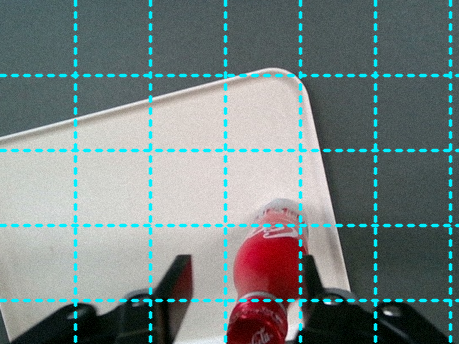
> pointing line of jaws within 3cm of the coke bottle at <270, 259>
Yep
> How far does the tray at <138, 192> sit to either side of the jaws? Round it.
Left: 12cm
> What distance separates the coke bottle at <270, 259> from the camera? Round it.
19cm
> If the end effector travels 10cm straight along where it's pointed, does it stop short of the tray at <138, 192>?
Yep
